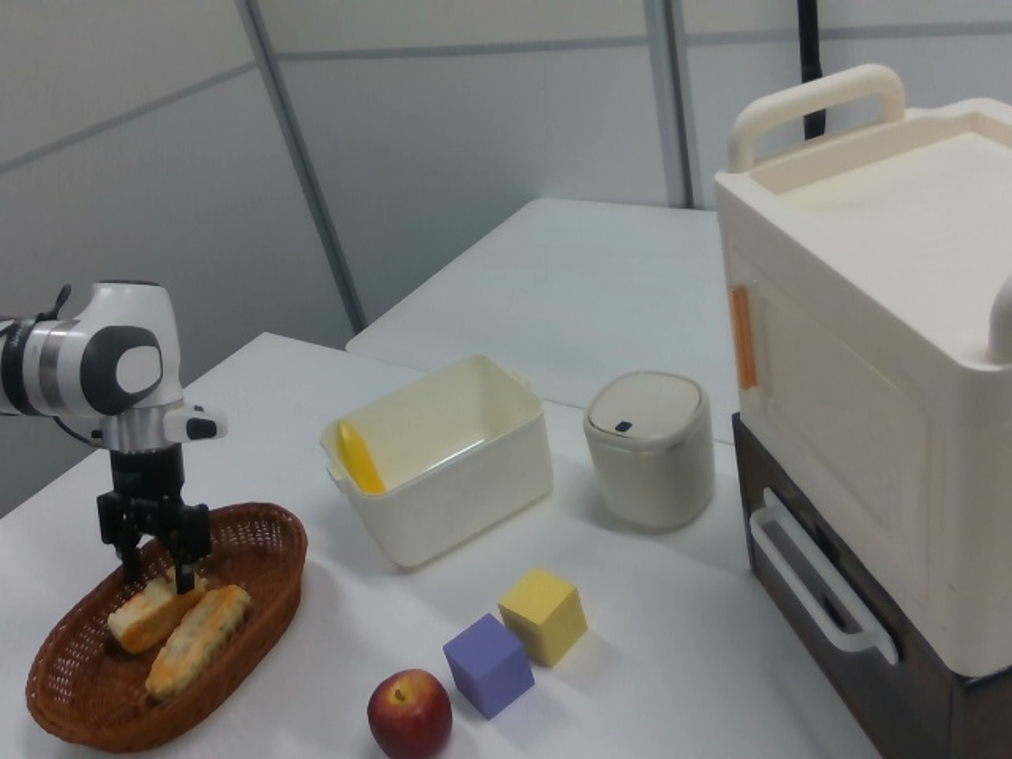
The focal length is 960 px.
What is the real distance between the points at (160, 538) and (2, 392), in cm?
23.6
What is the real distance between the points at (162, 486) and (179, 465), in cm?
3.2
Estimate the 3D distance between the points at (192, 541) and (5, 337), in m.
0.288
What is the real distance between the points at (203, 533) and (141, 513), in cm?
7.7
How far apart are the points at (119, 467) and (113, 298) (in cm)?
19.0
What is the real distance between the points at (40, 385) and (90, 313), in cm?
8.8
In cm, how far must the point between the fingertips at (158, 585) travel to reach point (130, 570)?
4.1
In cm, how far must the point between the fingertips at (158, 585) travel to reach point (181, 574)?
5.2
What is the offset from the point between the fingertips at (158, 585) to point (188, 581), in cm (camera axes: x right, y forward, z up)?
4.4, -2.9, 1.2
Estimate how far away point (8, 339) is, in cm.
94.6
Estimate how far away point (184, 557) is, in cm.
107.6
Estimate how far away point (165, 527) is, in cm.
107.7
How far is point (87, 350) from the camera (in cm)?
92.6
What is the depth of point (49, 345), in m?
0.933
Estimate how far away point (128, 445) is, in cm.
103.3
